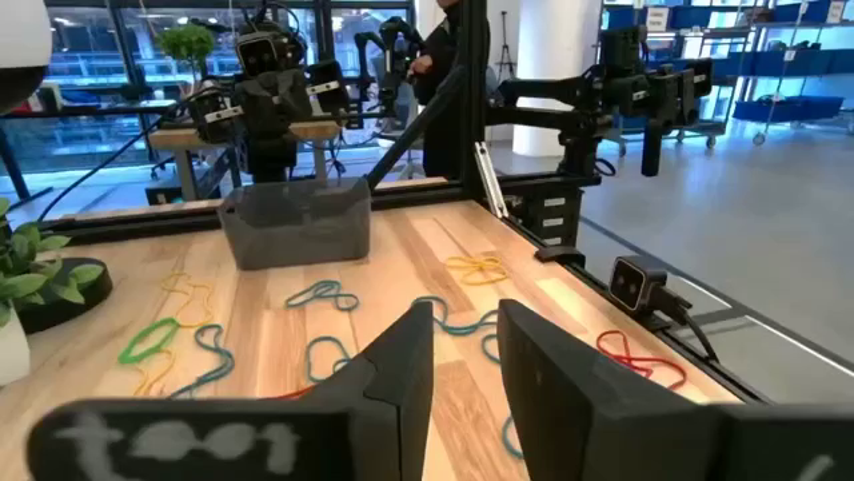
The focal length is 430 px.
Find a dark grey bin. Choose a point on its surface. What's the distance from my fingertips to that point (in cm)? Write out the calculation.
Where the fingertips would meet: at (470, 320), depth: about 11.0 cm
Dark grey bin: at (295, 222), depth: about 57.2 cm
Forward = object depth - fingertip depth = 57.2 - 11.0 = 46.2 cm
Right of the fingertips: about -18.8 cm
Down from the fingertips: about -4.9 cm
Total distance = sqrt(forward^2 + right^2 + down^2) = sqrt(46.2^2 + (-18.8)^2 + (-4.9)^2) = 50.1 cm
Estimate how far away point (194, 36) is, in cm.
193.1
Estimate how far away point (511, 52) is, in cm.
394.1
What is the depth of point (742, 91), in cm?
447.5
